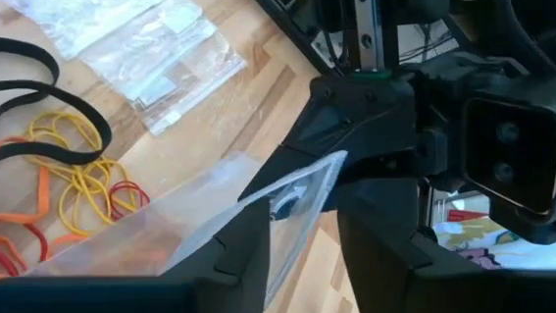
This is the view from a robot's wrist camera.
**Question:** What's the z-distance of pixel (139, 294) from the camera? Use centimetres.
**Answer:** 3.4

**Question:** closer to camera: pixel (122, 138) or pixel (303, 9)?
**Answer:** pixel (122, 138)

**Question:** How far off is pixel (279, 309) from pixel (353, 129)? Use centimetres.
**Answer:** 24.9

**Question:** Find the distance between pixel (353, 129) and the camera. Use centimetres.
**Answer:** 13.6

